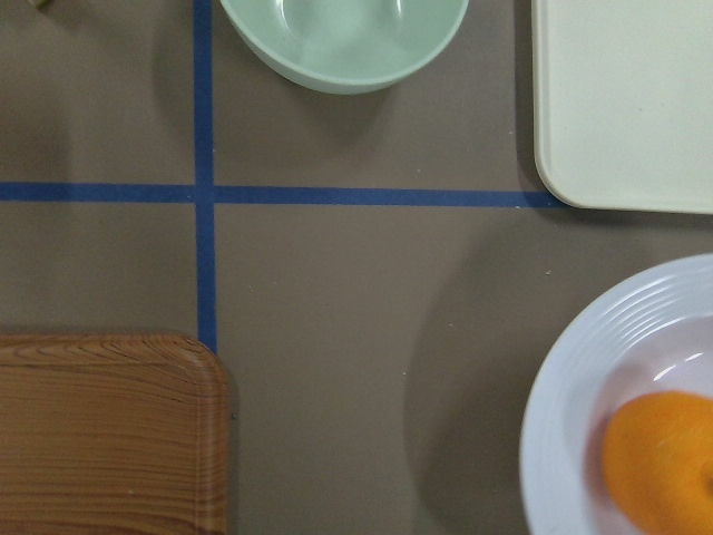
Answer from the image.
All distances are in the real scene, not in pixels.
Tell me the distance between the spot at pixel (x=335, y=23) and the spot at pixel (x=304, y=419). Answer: Around 23.2cm, point to point.
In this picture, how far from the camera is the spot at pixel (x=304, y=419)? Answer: Close to 29.9cm.
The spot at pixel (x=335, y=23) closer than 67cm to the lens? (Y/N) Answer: Y
